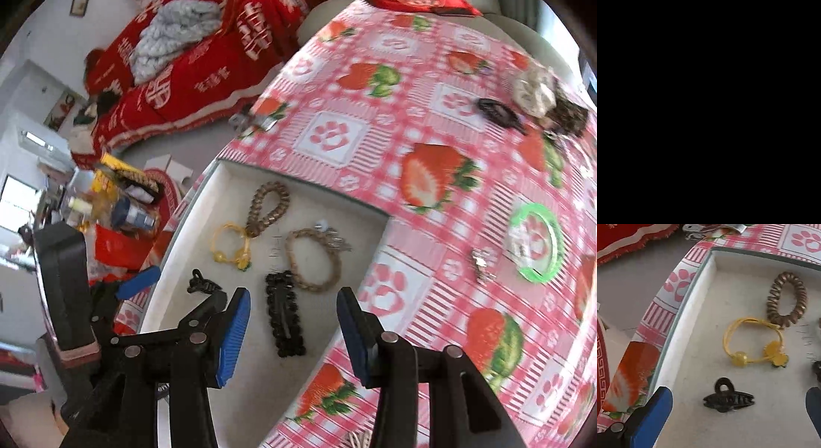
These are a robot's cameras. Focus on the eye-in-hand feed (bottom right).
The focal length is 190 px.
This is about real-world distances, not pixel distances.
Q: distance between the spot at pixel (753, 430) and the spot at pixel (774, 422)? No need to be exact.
approximately 2cm
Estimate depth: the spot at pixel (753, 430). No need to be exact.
approximately 14cm
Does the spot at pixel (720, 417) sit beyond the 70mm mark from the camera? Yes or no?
yes
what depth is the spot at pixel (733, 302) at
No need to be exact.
approximately 19cm
